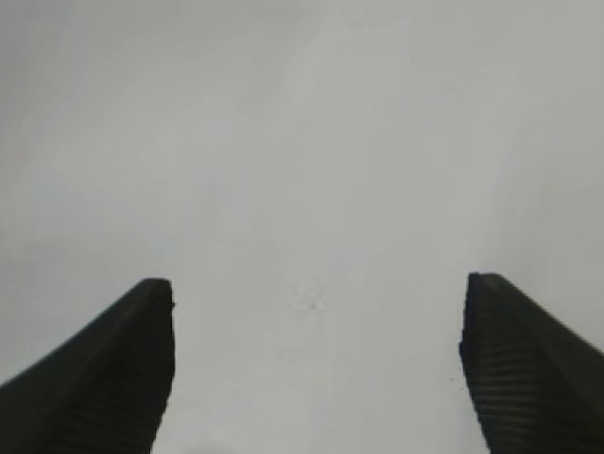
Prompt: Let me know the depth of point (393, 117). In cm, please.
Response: 27 centimetres

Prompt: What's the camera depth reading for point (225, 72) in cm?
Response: 27 centimetres

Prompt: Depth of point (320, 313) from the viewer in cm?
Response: 25 centimetres

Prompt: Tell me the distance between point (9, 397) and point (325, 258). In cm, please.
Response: 18 centimetres

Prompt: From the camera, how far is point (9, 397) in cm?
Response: 8 centimetres

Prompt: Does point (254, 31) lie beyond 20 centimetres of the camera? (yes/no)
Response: yes

